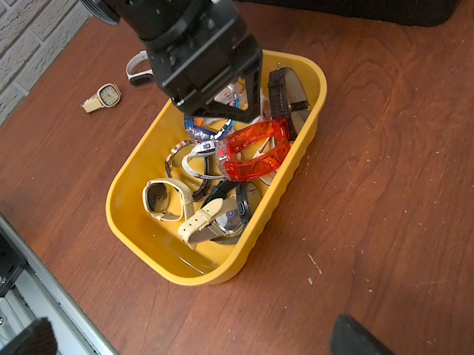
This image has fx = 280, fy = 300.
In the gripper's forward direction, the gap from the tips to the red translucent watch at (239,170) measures 7.3 inches.
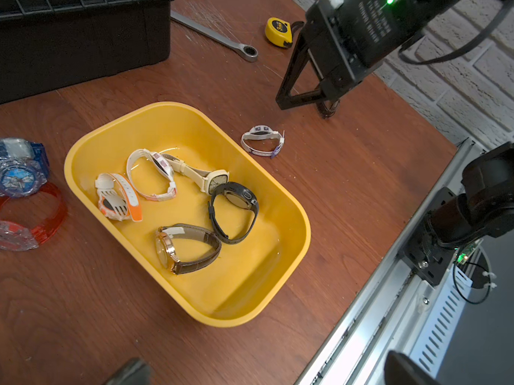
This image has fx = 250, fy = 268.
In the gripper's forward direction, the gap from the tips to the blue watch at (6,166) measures 6.6 inches.
